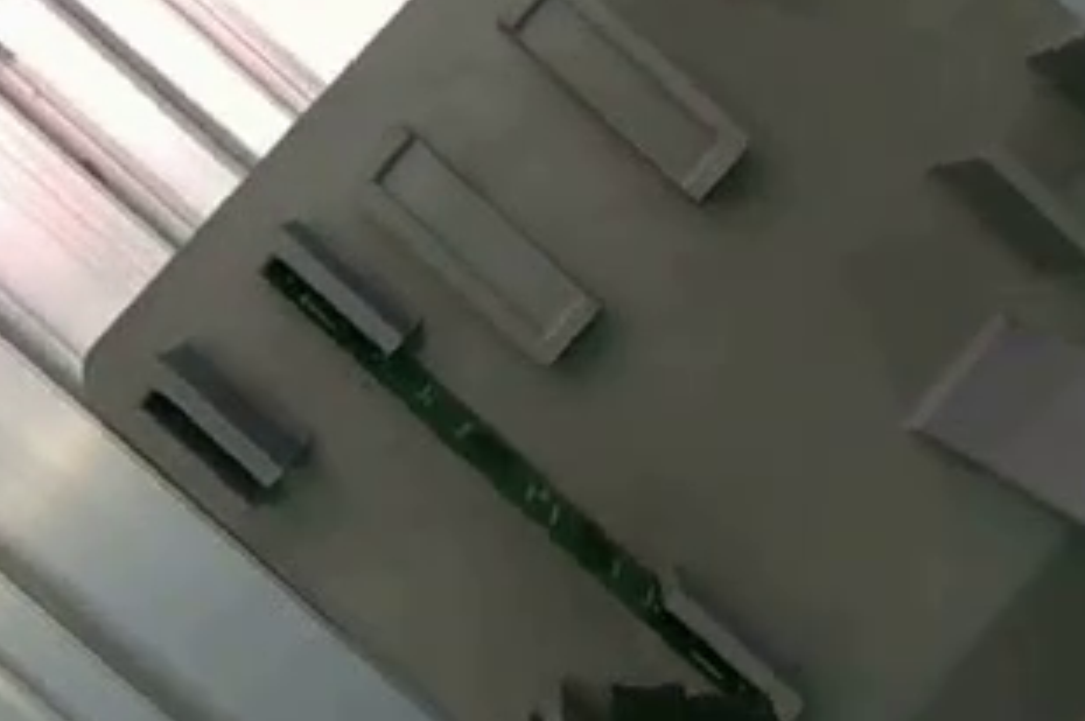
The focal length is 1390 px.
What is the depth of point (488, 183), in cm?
29.8
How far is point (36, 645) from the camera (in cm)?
30.5
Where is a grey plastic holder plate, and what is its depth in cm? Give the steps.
Position in the image: (733, 334)
Edge pixels: (434, 702), (1064, 11)
Apparent size = sqrt((1064 - 434)^2 + (702 - 11)^2) = 935 px
Physical size ≈ 20.4 cm
Distance from the camera = focal length * physical size / apparent size = 1390 * 20.4 / 935 = 30.3 cm
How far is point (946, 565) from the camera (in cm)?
30.4
